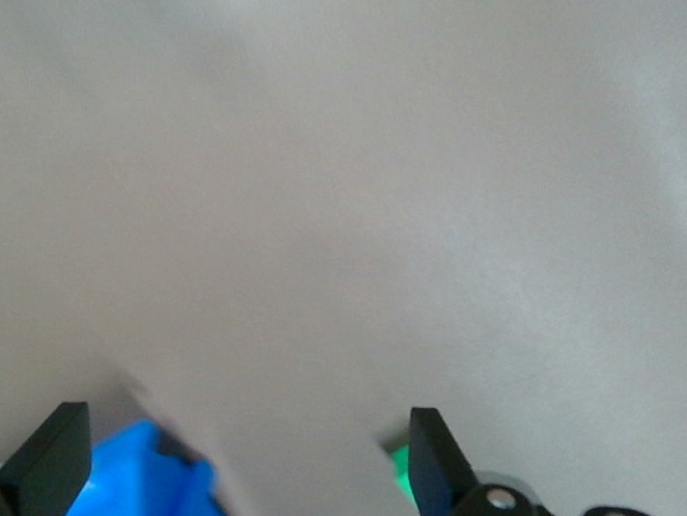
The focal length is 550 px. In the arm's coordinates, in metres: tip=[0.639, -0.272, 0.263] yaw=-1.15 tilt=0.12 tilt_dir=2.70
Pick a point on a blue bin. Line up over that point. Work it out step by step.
Blue bin: at (145, 509)
Going straight down, the gripper lands at: (303, 256)
Offset right in the image ~ -0.101 m
Offset up in the image ~ -0.151 m
Image right, in the arm's axes = (cos(yaw), sin(yaw)) = (cos(-1.15), sin(-1.15)) = (0.408, -0.913)
Image up, in the arm's axes = (-sin(yaw), cos(yaw)) = (0.913, 0.408)
Move = offset right * image right + offset up * image up = -0.101 * (0.408, -0.913) + (-0.151) * (0.913, 0.408) = (-0.179, 0.031) m
New position = tip + move = (0.639, -0.272) + (-0.179, 0.031) = (0.460, -0.241) m
Length of the move = sqrt((-0.179)**2 + 0.031**2) = 0.182 m
Lined up before the move (within 0.02 m)? 0.182 >= 0.02, so no
